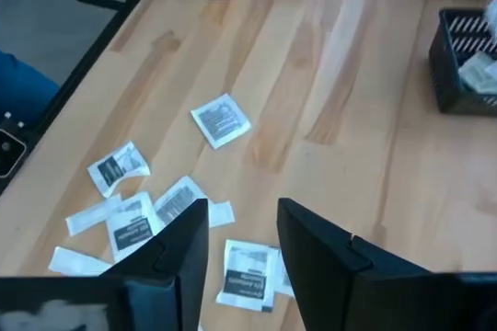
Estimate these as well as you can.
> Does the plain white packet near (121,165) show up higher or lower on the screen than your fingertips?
higher
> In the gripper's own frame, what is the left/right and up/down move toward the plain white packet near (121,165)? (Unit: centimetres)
left: 11.9 / down: 6.1
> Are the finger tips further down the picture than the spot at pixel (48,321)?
no
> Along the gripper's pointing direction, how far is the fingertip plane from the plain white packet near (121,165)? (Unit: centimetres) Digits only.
20.7
